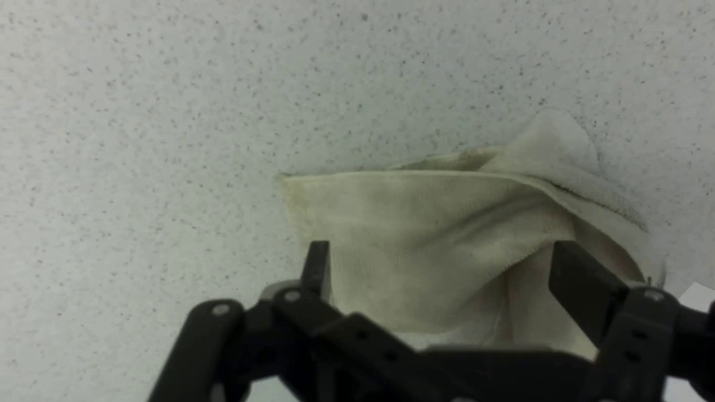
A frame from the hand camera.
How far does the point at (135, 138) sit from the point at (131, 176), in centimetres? The distance from the point at (131, 176) to the point at (135, 138) is 2.2 centimetres.
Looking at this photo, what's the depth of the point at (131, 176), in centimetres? The camera is separated from the point at (131, 176) by 21.6 centimetres.
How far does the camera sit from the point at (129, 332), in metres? From where the picture was taken, the point at (129, 332) is about 0.260 metres away.
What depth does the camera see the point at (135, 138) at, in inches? The z-distance from the camera to the point at (135, 138) is 8.2 inches.
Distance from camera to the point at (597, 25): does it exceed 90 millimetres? yes
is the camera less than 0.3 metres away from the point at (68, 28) yes
